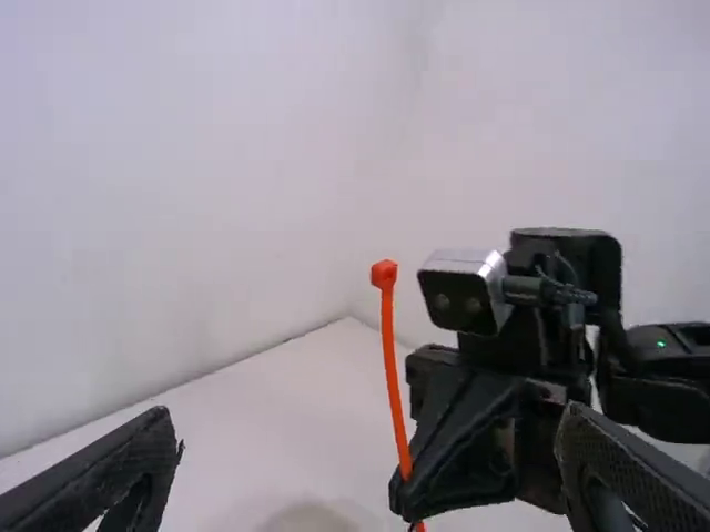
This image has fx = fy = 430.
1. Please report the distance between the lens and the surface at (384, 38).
It's about 800 millimeters away.
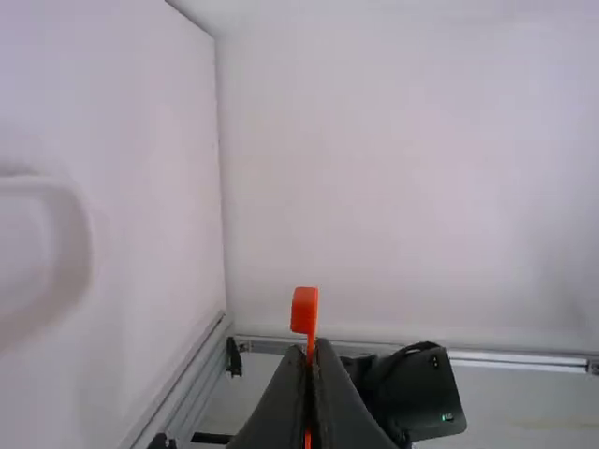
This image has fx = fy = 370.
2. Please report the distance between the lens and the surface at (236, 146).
It's about 912 millimeters away.
